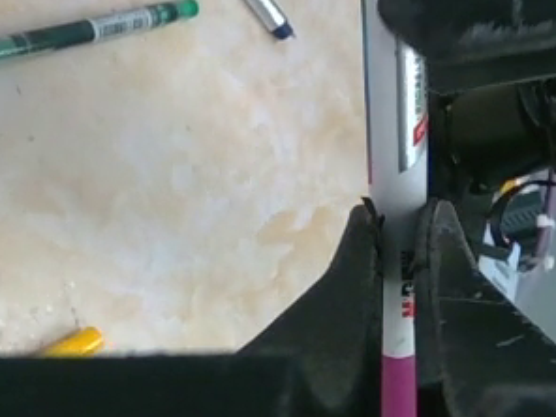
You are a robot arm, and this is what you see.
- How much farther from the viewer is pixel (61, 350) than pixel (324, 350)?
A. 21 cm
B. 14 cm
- A. 21 cm
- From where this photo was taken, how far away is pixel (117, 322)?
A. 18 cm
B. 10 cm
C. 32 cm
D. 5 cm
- C. 32 cm
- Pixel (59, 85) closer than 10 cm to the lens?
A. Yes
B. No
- B. No
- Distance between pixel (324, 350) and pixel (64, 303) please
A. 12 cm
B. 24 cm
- B. 24 cm
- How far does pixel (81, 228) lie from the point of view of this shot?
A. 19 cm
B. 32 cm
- B. 32 cm
